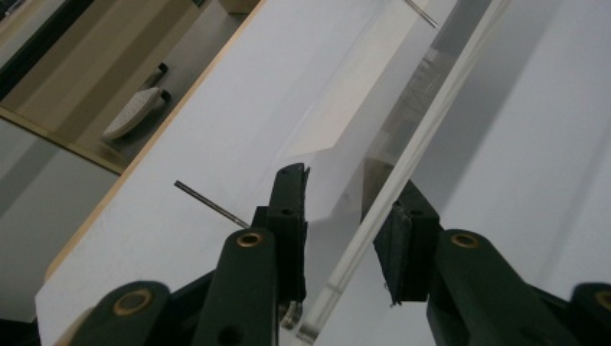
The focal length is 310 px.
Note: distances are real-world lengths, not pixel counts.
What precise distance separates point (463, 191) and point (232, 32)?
1894 millimetres

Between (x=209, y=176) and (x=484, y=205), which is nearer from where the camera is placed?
(x=484, y=205)

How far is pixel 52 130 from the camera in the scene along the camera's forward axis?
1.16m

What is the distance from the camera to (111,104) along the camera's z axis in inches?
50.05

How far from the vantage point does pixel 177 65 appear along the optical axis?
1.96 metres

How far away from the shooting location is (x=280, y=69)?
390mm

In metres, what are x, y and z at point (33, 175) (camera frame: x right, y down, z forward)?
(-0.999, 0.007, 1.138)

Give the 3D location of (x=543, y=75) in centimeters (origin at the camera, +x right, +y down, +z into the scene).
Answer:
(17.7, -7.2, 23.0)

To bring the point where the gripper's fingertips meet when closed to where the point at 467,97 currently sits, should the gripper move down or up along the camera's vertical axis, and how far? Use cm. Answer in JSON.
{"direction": "up", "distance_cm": 6.9}

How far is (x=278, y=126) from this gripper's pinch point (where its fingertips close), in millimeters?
238

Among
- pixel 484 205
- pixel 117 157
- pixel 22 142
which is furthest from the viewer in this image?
pixel 117 157

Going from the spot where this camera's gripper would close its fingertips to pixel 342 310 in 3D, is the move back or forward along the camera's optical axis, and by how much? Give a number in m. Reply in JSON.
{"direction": "forward", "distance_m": 0.105}

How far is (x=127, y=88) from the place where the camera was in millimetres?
1296

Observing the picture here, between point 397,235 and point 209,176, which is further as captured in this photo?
point 209,176

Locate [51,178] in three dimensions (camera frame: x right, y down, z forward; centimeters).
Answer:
(-97.0, 1.8, 118.1)

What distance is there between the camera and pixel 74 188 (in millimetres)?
1248

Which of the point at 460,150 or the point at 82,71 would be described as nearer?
the point at 460,150

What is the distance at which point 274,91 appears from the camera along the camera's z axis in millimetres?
374

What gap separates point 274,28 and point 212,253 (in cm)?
32.1

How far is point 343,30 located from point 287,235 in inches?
13.61

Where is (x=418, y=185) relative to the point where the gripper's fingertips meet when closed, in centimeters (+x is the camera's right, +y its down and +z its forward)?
(7.6, 0.2, 12.3)

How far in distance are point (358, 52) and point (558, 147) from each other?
20.6cm

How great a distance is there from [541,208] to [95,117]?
1.47 metres

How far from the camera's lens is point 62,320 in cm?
36.0

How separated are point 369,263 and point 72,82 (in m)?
1.36

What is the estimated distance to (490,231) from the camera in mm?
200

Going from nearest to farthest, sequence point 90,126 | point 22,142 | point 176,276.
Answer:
point 176,276 → point 22,142 → point 90,126
